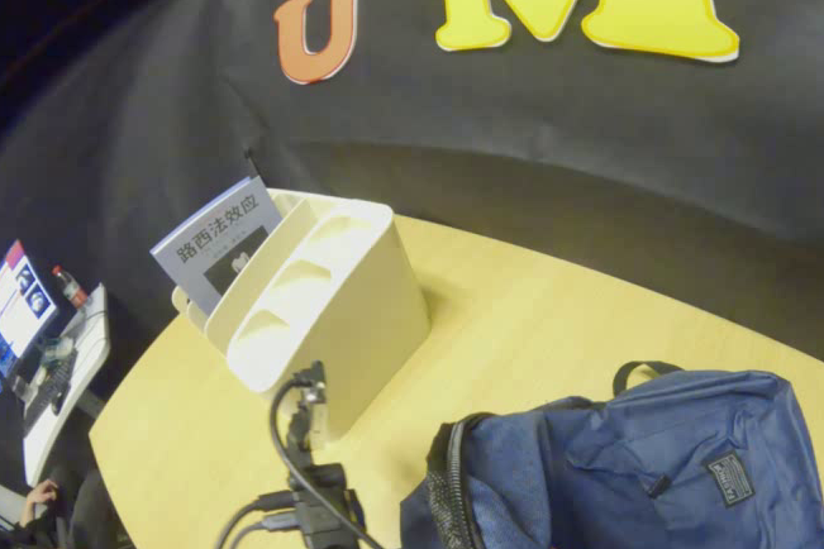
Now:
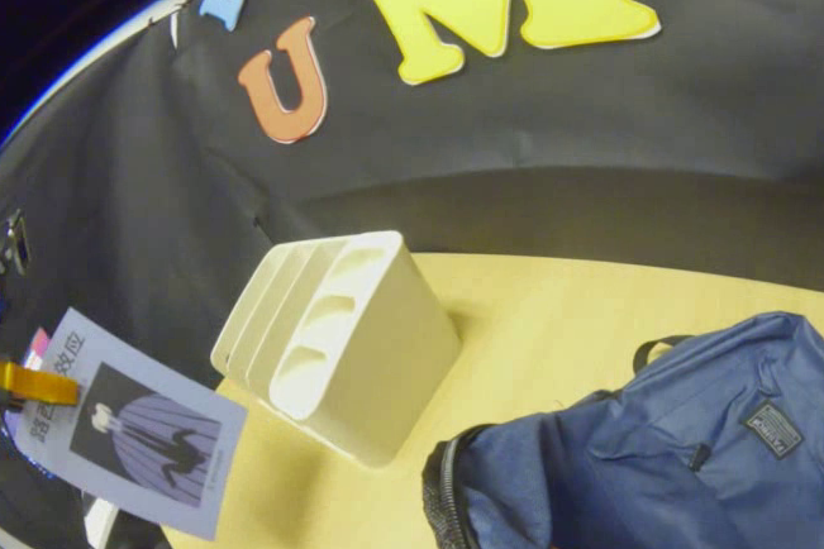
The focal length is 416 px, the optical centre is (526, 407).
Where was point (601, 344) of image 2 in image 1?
[573, 353]
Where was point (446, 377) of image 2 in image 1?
[407, 359]
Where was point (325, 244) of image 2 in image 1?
[312, 201]
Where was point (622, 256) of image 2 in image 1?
[611, 267]
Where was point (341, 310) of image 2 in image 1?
[314, 277]
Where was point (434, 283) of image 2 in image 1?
[413, 255]
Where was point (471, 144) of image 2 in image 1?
[491, 125]
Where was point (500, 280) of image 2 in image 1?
[482, 265]
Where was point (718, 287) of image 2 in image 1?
[698, 322]
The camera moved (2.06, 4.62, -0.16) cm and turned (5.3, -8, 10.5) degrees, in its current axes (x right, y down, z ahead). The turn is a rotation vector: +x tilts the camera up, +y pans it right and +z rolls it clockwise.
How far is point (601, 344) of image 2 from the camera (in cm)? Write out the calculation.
Match in image 1: (573, 353)
Lens distortion: too large to triangulate
Estimated depth ≈ 49.1 cm
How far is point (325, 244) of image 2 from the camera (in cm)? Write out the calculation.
Match in image 1: (312, 201)
Lens distortion: too large to triangulate
Estimated depth ≈ 49.0 cm
